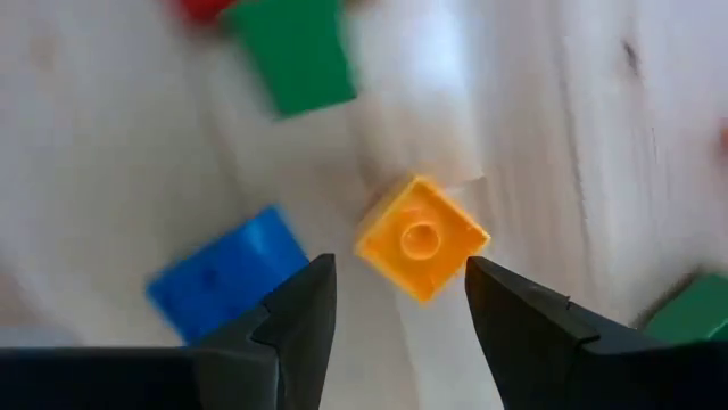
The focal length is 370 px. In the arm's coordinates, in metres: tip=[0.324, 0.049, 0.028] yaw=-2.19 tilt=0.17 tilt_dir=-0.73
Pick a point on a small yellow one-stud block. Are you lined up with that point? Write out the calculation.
Small yellow one-stud block: at (421, 237)
Spot straight below the gripper: (404, 256)
Gap right in the image: about 0.006 m
Gap up in the image: about 0.007 m
Image right, in the arm's axes = (cos(yaw), sin(yaw)) = (cos(-2.19), sin(-2.19)) = (-0.580, -0.814)
Image up, in the arm's axes = (-sin(yaw), cos(yaw)) = (0.814, -0.580)
Move = gap right * image right + gap up * image up = 0.006 * (-0.580, -0.814) + 0.007 * (0.814, -0.580) = (0.002, -0.009) m
New position = tip + move = (0.324, 0.049) + (0.002, -0.009) = (0.326, 0.040) m
Length of the move = sqrt(0.002^2 + (-0.009)^2) = 0.009 m
Lined up (within 0.02 m)? 0.009 < 0.02, so yes
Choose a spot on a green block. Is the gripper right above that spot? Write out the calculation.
Green block: at (298, 57)
Spot straight below the gripper: (404, 256)
Gap right in the image: about -0.032 m
Gap up in the image: about 0.062 m
Image right, in the arm's axes = (cos(yaw), sin(yaw)) = (cos(-2.19), sin(-2.19)) = (-0.580, -0.814)
Image up, in the arm's axes = (-sin(yaw), cos(yaw)) = (0.814, -0.580)
Move = gap right * image right + gap up * image up = -0.032 * (-0.580, -0.814) + 0.062 * (0.814, -0.580) = (0.069, -0.010) m
New position = tip + move = (0.324, 0.049) + (0.069, -0.010) = (0.393, 0.039) m
Length of the move = sqrt(0.069^2 + (-0.010)^2) = 0.070 m
Lined up (within 0.02 m)? 0.070 >= 0.02, so no
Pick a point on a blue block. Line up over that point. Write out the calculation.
Blue block: at (222, 284)
Spot straight below the gripper: (404, 256)
Gap right in the image: about -0.060 m
Gap up in the image: about -0.009 m
Image right, in the arm's axes = (cos(yaw), sin(yaw)) = (cos(-2.19), sin(-2.19)) = (-0.580, -0.814)
Image up, in the arm's axes = (-sin(yaw), cos(yaw)) = (0.814, -0.580)
Move = gap right * image right + gap up * image up = -0.060 * (-0.580, -0.814) + (-0.009) * (0.814, -0.580) = (0.027, 0.054) m
New position = tip + move = (0.324, 0.049) + (0.027, 0.054) = (0.351, 0.103) m
Length of the move = sqrt(0.027^2 + 0.054^2) = 0.060 m
Lined up to begin with (within 0.02 m)? 0.060 >= 0.02, so no
